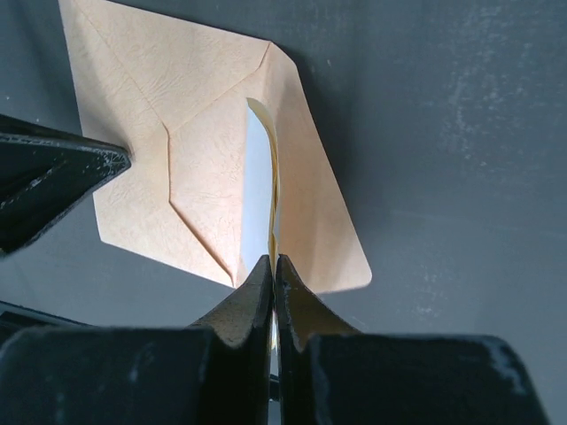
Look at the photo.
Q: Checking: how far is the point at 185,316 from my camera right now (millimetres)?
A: ~288 millimetres.
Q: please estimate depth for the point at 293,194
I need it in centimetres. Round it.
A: ~19 centimetres.
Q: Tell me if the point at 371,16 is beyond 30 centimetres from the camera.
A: Nope.
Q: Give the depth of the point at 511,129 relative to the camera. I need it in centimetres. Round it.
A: ~15 centimetres.
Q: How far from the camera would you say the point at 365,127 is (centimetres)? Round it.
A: ~16 centimetres.
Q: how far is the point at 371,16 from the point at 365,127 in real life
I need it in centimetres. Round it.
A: ~5 centimetres.
